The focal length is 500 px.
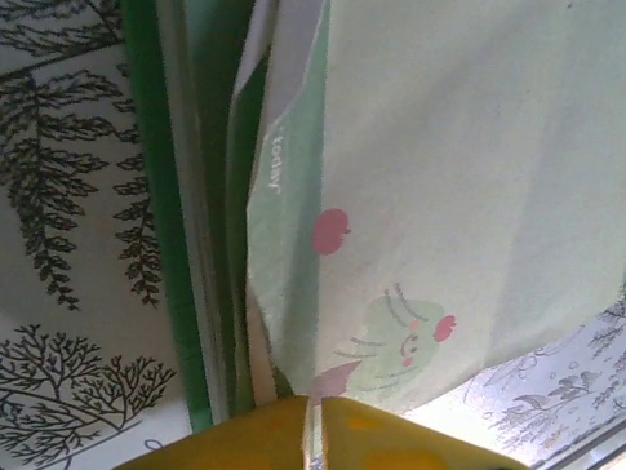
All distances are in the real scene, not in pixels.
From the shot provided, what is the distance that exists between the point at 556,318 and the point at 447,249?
0.187 ft

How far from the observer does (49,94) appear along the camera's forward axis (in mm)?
63

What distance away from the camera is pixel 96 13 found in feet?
0.203

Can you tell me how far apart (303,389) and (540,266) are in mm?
62

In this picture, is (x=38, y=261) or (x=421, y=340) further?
(x=421, y=340)

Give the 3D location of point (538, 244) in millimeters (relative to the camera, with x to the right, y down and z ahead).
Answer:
(50, 2, 111)

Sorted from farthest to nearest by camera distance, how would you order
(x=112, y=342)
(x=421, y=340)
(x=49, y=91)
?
(x=421, y=340), (x=112, y=342), (x=49, y=91)

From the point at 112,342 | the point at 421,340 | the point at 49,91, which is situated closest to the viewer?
the point at 49,91

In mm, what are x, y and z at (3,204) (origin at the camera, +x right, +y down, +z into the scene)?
(-41, -4, 66)

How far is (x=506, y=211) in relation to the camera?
99mm

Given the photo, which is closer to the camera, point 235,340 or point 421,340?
point 235,340

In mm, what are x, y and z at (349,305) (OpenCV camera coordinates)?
(6, 12, 89)

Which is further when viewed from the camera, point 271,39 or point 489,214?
point 489,214

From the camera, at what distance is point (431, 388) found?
0.117 meters

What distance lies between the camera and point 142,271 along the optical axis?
0.081 m

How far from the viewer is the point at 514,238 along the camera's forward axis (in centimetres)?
10.5

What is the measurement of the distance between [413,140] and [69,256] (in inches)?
2.18

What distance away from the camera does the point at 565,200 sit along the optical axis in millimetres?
108

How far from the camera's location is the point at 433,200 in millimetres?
88

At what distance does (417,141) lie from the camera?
0.263 feet

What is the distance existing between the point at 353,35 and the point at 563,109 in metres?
0.050

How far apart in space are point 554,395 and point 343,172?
0.566 ft

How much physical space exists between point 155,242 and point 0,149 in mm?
26
